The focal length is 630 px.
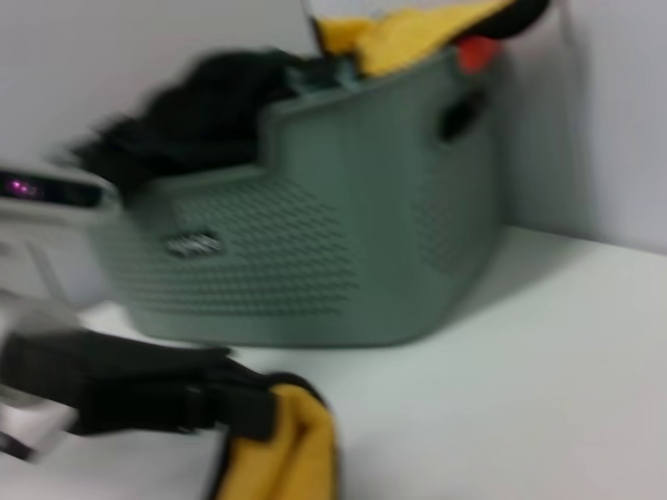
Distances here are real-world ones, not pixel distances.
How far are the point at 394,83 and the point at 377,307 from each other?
16.8 centimetres

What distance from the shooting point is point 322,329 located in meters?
0.509

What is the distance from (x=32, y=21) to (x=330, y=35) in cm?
33.0

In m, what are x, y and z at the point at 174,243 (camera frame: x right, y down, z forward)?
(-0.138, -0.007, 0.526)

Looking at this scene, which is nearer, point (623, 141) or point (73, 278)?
point (623, 141)

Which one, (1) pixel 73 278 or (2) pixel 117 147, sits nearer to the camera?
(2) pixel 117 147

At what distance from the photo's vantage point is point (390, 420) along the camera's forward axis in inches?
16.84

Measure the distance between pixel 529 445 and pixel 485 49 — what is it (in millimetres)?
285

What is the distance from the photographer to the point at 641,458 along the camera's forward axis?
33.9 cm

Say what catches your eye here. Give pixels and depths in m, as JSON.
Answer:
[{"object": "box", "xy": [314, 240], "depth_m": 0.458}]

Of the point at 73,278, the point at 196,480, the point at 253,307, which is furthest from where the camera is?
the point at 73,278

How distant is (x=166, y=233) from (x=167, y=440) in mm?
164

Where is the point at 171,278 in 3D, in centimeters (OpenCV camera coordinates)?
(-14.8, 2.4, 55.3)

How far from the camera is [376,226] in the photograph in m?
0.440

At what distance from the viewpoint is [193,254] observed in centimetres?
52.2

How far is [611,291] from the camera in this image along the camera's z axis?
1.645ft

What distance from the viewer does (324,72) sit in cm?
55.7

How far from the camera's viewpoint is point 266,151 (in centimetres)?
43.1
